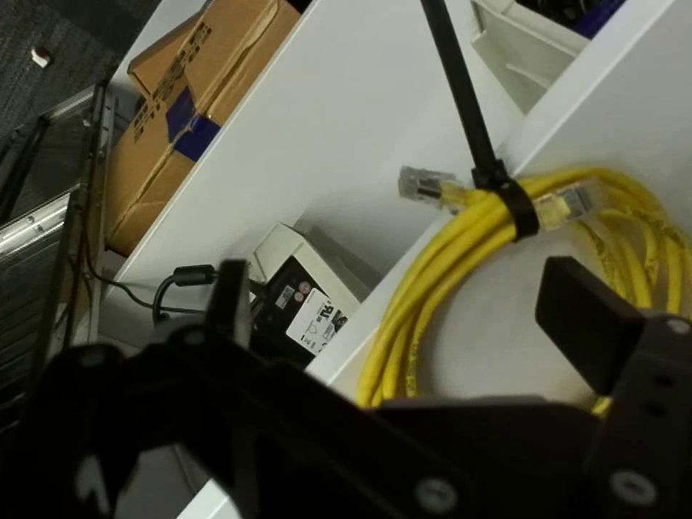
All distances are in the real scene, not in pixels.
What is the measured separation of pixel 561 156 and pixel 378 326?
0.095 metres

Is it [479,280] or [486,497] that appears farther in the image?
[479,280]

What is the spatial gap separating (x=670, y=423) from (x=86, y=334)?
516mm

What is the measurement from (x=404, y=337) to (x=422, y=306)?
0.014 m

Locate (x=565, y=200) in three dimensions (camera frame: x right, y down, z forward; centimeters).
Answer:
(7.8, -2.1, 19.4)

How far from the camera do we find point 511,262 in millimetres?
223

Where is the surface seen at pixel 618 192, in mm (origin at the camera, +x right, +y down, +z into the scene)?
(106, -26, 214)

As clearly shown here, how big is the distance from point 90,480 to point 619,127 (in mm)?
208

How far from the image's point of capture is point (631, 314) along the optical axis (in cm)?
13.1

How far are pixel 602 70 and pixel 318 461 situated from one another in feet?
0.584

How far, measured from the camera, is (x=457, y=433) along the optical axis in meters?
0.089

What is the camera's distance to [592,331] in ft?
0.452

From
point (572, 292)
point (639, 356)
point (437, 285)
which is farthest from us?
point (437, 285)

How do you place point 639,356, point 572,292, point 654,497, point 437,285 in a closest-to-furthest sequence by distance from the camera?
point 654,497 < point 639,356 < point 572,292 < point 437,285

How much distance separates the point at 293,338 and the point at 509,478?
0.387 meters

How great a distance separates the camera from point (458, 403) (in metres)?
0.098

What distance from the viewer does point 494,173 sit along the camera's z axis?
0.633ft

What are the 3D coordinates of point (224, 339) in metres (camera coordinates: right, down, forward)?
(-0.026, 0.017, 0.113)

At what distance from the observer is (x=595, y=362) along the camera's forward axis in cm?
13.8

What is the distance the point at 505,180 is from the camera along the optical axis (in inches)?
7.64

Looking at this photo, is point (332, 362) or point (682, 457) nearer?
point (682, 457)

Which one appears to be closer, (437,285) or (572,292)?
(572,292)

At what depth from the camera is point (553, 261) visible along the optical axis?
15.9 cm
